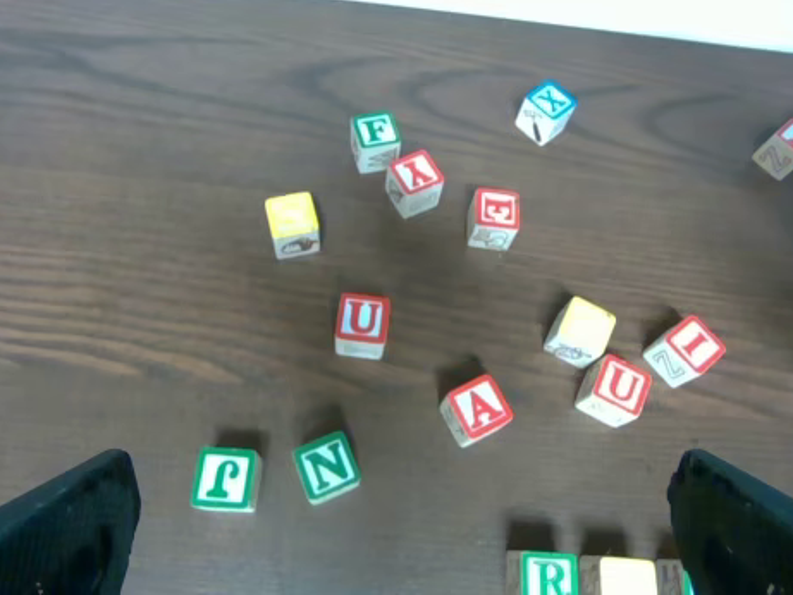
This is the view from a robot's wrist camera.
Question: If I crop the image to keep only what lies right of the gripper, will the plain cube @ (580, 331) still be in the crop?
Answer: Yes

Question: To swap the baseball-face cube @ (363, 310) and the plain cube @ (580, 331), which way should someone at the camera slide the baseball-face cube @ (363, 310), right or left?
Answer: Right

